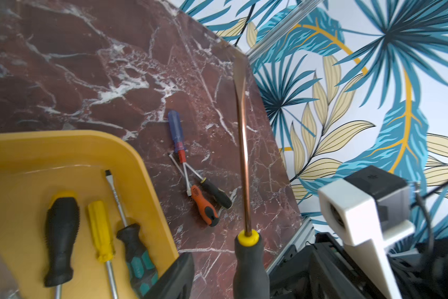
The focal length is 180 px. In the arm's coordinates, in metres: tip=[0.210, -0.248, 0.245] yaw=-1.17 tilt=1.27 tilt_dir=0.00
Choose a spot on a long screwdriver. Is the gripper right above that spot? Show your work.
Long screwdriver: at (62, 221)
Going straight down, the gripper lands at: (100, 274)
Error right in the image ~ -0.058 m
Error up in the image ~ 0.041 m
Image right, in the arm's axes = (cos(yaw), sin(yaw)) = (cos(-1.17), sin(-1.17)) = (0.390, -0.921)
Image up, in the arm's axes = (-sin(yaw), cos(yaw)) = (0.921, 0.390)
Move = error right * image right + error up * image up = -0.058 * (0.390, -0.921) + 0.041 * (0.921, 0.390) = (0.015, 0.069) m
Target = tip + move = (0.210, -0.248) + (0.015, 0.069) = (0.225, -0.179) m
Length of the move = sqrt(0.015**2 + 0.069**2) = 0.071 m
Lined up (within 0.02 m)? 0.071 >= 0.02, so no
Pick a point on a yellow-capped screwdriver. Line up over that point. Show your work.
Yellow-capped screwdriver: at (99, 217)
Going straight down, the gripper lands at: (100, 274)
Error right in the image ~ -0.028 m
Error up in the image ~ 0.053 m
Image right, in the arm's axes = (cos(yaw), sin(yaw)) = (cos(-1.17), sin(-1.17)) = (0.390, -0.921)
Image up, in the arm's axes = (-sin(yaw), cos(yaw)) = (0.921, 0.390)
Move = error right * image right + error up * image up = -0.028 * (0.390, -0.921) + 0.053 * (0.921, 0.390) = (0.038, 0.046) m
Target = tip + move = (0.210, -0.248) + (0.038, 0.046) = (0.248, -0.202) m
Length of the move = sqrt(0.038**2 + 0.046**2) = 0.060 m
Lined up before the move (within 0.02 m)? 0.060 >= 0.02, so no
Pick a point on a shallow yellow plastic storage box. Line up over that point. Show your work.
Shallow yellow plastic storage box: at (48, 162)
Going straight down, the gripper lands at: (100, 274)
Error right in the image ~ -0.094 m
Error up in the image ~ 0.096 m
Image right, in the arm's axes = (cos(yaw), sin(yaw)) = (cos(-1.17), sin(-1.17)) = (0.390, -0.921)
Image up, in the arm's axes = (-sin(yaw), cos(yaw)) = (0.921, 0.390)
Move = error right * image right + error up * image up = -0.094 * (0.390, -0.921) + 0.096 * (0.921, 0.390) = (0.052, 0.124) m
Target = tip + move = (0.210, -0.248) + (0.052, 0.124) = (0.262, -0.124) m
Length of the move = sqrt(0.052**2 + 0.124**2) = 0.134 m
Lined up before the move (within 0.02 m)? 0.134 >= 0.02, so no
